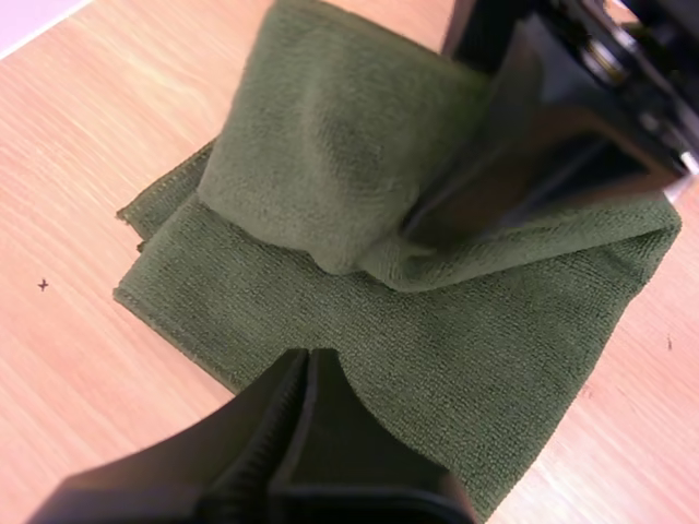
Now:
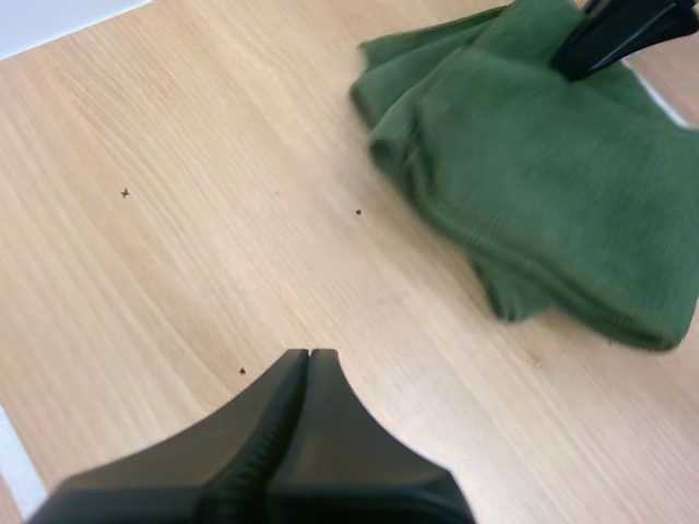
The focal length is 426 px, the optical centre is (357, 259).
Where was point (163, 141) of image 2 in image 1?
[79, 209]
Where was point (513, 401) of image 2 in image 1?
[566, 446]
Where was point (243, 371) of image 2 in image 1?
hidden
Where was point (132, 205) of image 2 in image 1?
[55, 298]
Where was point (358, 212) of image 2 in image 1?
hidden
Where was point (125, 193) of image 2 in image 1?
[43, 285]
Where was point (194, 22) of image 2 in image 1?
[92, 52]
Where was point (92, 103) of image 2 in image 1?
out of view
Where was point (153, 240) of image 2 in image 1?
[88, 337]
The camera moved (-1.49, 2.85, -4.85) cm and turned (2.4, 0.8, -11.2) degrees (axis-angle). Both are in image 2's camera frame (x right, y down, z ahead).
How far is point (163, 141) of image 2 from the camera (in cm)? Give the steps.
Match in image 1: (79, 209)
Lens distortion: small
With the camera's turn undone = (79, 209) rotated by (-2.4, -0.8, 11.2) degrees = (86, 173)
Shift in x = 86 - 163 = -77 px
Pixels from centre = 86 - 357 = -271 px
Depth = (focal length · move right - pixels from centre · move ahead) / shift = (426 · (-1.49) - (-271) · (-4.85)) / (-77) = (-634.74 - 1314.35) / (-77) = -1949.09 / (-77) = 25.3 cm
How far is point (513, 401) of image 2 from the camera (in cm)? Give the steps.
Match in image 1: (566, 446)
Lens distortion: small
With the camera's turn undone = (566, 446) rotated by (-2.4, -0.8, 11.2) degrees = (521, 504)
Shift in y = 504 - 401 = 103 px
Pixels from centre = 504 - 259 = 245 px
Depth = (focal length · move down - pixels from centre · move ahead) / shift = (426 · 2.85 - 245 · (-4.85)) / 103 = (1214.1 - (-1188.25)) / 103 = 2402.35 / 103 = 23.3 cm
